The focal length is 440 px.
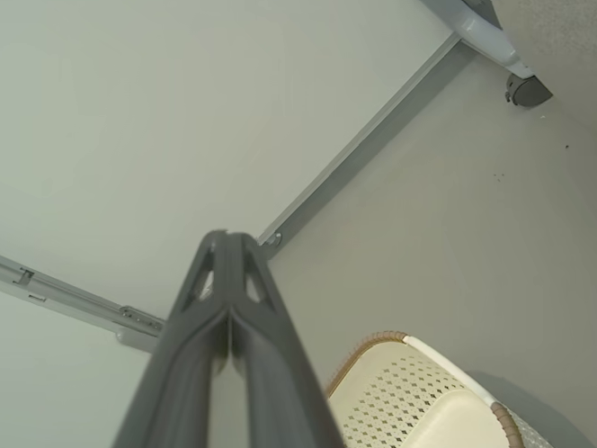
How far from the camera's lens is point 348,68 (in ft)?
2.662

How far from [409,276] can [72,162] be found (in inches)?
26.05

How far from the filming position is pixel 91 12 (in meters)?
0.662

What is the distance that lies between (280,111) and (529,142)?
40.0 centimetres

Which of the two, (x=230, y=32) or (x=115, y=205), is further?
(x=115, y=205)

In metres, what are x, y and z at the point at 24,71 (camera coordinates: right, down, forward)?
(-0.481, -0.271, 0.693)

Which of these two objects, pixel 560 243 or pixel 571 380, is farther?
pixel 560 243

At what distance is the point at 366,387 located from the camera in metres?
0.571

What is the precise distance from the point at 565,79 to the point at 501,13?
0.096 meters

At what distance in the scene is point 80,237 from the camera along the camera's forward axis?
933 mm

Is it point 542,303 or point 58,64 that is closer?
point 542,303

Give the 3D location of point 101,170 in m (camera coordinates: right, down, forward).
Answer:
(-0.400, -0.109, 0.839)

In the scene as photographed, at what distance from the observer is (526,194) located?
0.662 metres

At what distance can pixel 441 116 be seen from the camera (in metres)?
0.855

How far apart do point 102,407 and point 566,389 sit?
2.526 feet

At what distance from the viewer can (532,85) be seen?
2.240 ft

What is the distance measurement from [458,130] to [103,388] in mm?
843

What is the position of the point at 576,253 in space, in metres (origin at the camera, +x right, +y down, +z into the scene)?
(0.322, 0.033, 0.579)

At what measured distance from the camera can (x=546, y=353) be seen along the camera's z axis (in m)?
0.556

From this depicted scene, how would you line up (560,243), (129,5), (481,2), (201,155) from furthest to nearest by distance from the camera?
(201,155) → (481,2) → (129,5) → (560,243)

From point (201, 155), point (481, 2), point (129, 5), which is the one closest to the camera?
point (129, 5)

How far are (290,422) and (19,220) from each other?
1.013m

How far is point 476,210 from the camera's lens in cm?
71.1
